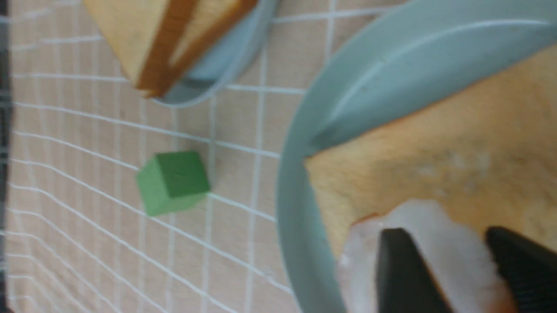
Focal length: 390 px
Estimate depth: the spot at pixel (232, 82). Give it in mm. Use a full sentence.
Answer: The distance from the camera to the spot at pixel (232, 82) comes out to 261 millimetres.
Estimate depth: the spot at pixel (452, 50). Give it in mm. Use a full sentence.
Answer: The distance from the camera to the spot at pixel (452, 50) comes out to 164 millimetres.
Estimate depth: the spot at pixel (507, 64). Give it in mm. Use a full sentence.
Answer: The distance from the camera to the spot at pixel (507, 64) comes out to 152 millimetres.
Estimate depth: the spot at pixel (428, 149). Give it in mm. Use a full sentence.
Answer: The distance from the camera to the spot at pixel (428, 149) comes out to 160 millimetres.
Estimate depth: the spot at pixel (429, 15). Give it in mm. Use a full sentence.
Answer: The distance from the camera to the spot at pixel (429, 15) comes out to 162 millimetres.
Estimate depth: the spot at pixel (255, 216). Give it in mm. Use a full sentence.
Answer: The distance from the camera to the spot at pixel (255, 216) comes out to 262 millimetres.
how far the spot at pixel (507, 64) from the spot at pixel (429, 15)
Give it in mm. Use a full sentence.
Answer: In the real scene, the spot at pixel (507, 64) and the spot at pixel (429, 15) are separated by 36 millimetres, point to point.
